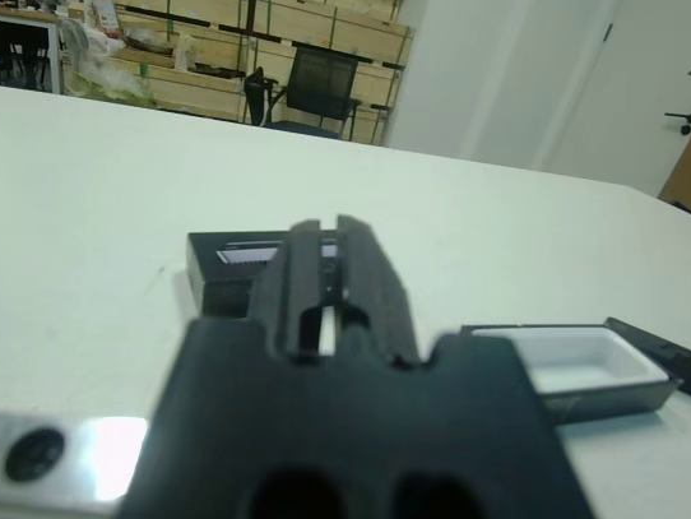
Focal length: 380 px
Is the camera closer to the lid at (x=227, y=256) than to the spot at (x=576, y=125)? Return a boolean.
true
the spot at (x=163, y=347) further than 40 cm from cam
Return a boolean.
false
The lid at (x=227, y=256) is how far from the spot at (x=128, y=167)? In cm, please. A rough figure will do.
around 22 cm
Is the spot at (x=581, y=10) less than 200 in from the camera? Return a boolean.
true
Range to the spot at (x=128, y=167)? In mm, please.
around 348 mm
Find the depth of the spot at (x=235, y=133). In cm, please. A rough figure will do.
around 56 cm
